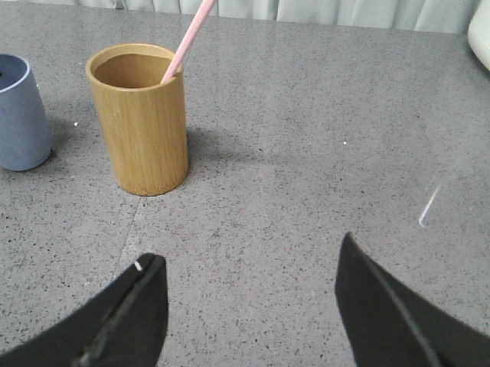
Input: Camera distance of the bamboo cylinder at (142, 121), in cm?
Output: 32.7 centimetres
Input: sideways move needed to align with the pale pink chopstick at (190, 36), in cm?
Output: left 4.5 centimetres
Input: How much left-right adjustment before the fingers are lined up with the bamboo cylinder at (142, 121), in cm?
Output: left 9.2 centimetres
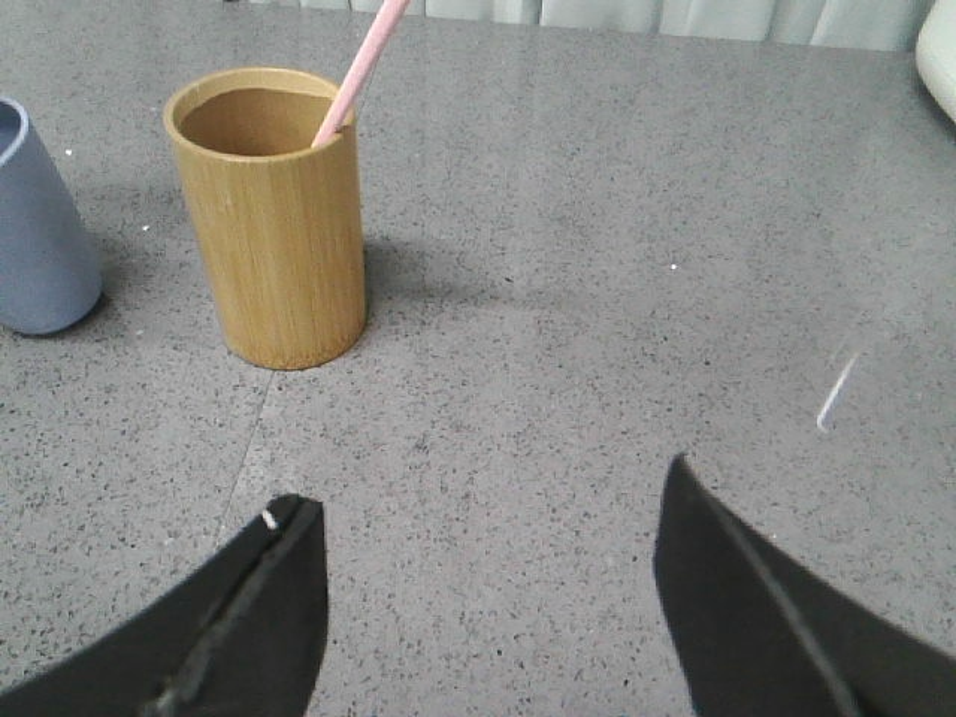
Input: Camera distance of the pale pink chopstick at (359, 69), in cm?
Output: 29.5 centimetres
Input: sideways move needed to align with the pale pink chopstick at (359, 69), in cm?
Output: left 5.0 centimetres
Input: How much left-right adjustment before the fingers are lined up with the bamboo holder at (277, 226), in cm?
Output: left 9.1 centimetres
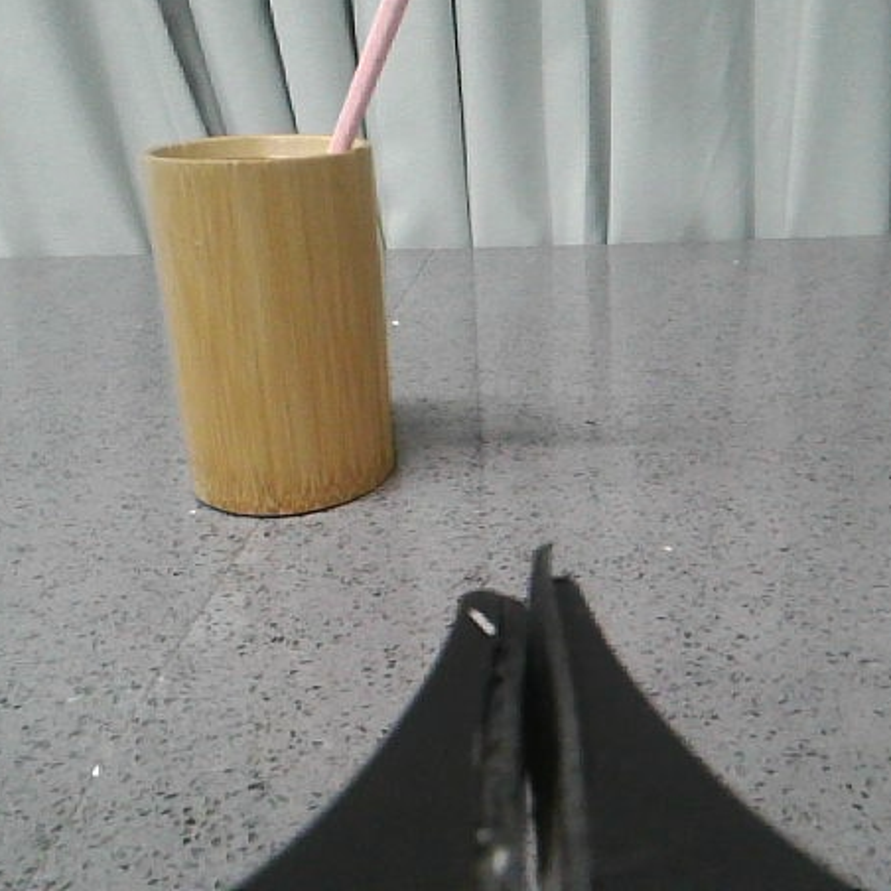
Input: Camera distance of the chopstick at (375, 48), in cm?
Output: 32.2 centimetres
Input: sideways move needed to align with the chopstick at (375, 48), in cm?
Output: left 4.7 centimetres
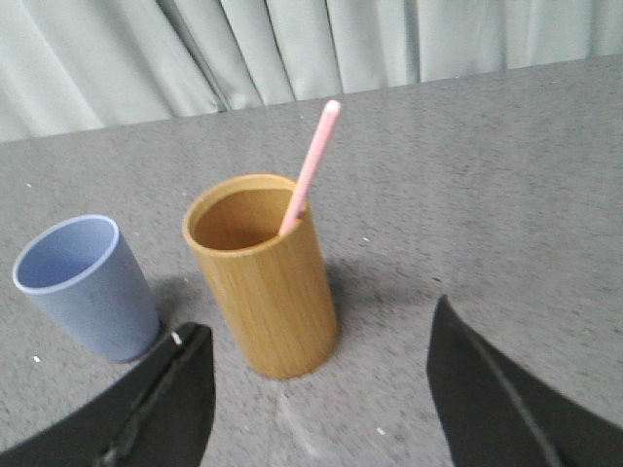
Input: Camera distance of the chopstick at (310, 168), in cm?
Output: 25.8 centimetres
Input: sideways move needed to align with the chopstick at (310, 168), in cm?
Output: left 0.3 centimetres
